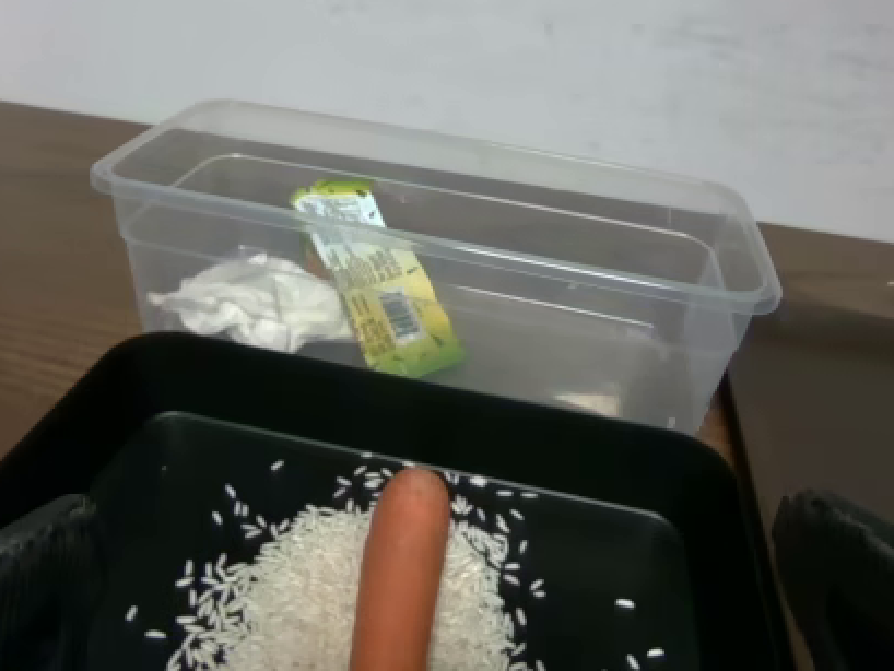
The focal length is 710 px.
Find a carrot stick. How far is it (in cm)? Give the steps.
Location: (394, 573)
Edge pixels: (361, 564), (441, 576)
Apparent size = √((441 − 361)² + (576 − 564)²) = 81 px
Physical size ≈ 2.9 cm
Depth = focal length × physical size ÷ apparent size = 710 × 2.9 ÷ 81 = 25.4 cm
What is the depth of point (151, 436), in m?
0.324
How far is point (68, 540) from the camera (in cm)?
8.6
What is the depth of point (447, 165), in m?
0.427
